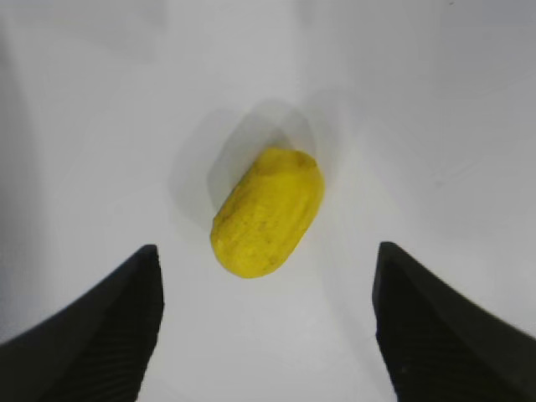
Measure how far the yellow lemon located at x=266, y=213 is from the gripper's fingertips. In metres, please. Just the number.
0.072
